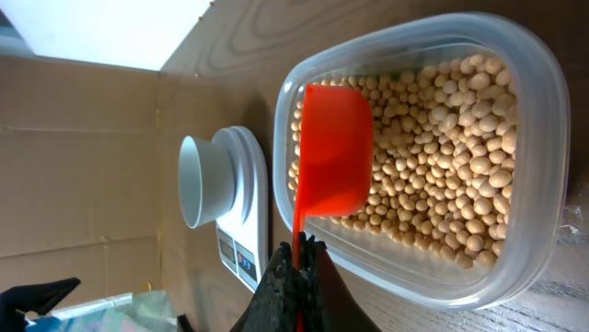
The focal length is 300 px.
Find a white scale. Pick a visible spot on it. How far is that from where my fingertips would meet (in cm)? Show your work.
Where the fingertips would meet: at (291, 274), depth ≈ 9.5 cm
White scale: at (242, 225), depth ≈ 39.0 cm
Forward = object depth - fingertip depth = 39.0 - 9.5 = 29.5 cm
Right of the fingertips ≈ -6.4 cm
Down from the fingertips ≈ 4.5 cm
Straight-line distance = √(forward² + right² + down²) = √(29.5² + (-6.4)² + 4.5²) = 30.5 cm
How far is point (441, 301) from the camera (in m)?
0.116
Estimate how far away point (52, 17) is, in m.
0.640
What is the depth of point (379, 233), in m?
0.165
